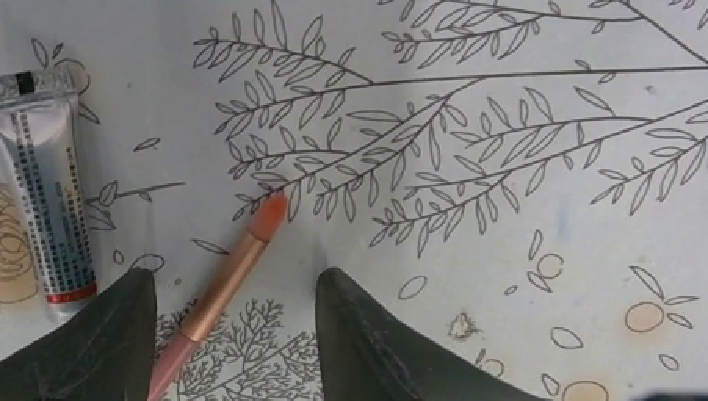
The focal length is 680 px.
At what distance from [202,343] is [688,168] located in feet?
0.366

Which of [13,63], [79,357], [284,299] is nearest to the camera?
[79,357]

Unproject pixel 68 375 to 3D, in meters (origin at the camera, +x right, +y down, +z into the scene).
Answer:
(-0.036, 0.022, 0.082)

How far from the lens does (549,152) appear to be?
0.489 ft

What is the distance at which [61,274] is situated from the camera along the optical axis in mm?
132

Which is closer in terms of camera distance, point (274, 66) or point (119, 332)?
point (119, 332)

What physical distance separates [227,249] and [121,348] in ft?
0.160

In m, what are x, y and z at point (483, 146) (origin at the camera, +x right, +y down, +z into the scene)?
(0.026, -0.011, 0.147)

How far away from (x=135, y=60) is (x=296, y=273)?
0.058 meters

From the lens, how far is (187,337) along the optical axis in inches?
5.90

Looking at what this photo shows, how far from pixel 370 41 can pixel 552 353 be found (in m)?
0.085

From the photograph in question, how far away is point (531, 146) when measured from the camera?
14.8 cm

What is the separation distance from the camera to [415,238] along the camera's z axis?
0.499ft

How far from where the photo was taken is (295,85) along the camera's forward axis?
0.449 feet

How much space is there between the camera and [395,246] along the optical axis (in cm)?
15.2

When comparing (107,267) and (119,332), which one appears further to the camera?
(107,267)

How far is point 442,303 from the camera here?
0.159 m

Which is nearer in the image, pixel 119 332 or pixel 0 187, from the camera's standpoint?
pixel 119 332

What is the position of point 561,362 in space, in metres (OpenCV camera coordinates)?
(0.047, 0.038, 0.168)

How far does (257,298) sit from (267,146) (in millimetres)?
36

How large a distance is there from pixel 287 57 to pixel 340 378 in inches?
2.47

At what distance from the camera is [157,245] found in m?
0.145

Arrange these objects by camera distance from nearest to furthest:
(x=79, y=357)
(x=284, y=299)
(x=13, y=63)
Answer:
(x=79, y=357), (x=13, y=63), (x=284, y=299)
